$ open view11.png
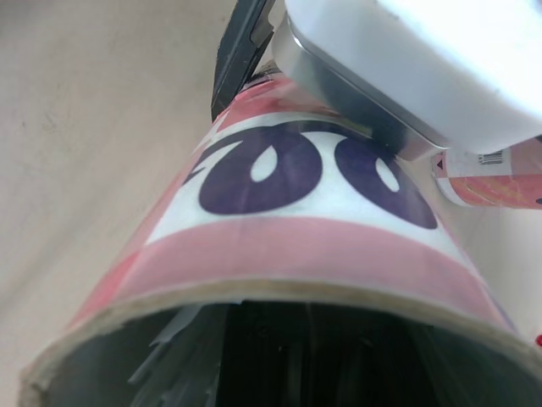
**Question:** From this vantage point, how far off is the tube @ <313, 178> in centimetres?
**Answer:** 5

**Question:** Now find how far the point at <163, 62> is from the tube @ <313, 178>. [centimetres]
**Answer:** 13

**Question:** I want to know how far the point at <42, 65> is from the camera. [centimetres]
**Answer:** 14

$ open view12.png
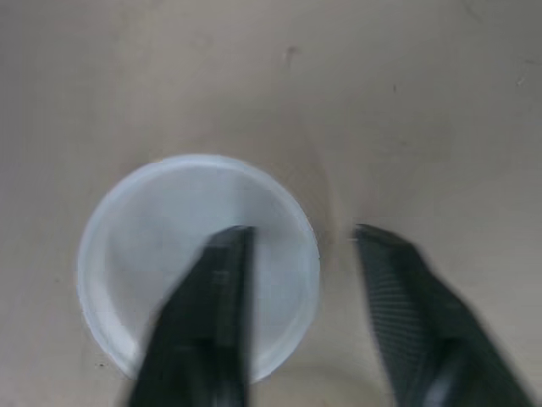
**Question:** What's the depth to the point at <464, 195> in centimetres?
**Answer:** 9

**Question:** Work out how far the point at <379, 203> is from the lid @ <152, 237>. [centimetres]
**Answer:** 7

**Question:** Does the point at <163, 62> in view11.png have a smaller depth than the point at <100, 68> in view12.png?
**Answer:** No.

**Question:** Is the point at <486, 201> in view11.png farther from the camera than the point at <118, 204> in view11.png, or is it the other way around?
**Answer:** point at <486, 201> in view11.png

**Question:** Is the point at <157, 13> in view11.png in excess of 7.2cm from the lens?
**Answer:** Yes.

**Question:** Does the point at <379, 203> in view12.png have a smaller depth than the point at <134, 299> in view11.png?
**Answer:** No.

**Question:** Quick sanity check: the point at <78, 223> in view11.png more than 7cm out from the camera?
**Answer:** Yes.

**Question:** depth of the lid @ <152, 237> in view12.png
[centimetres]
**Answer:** 10

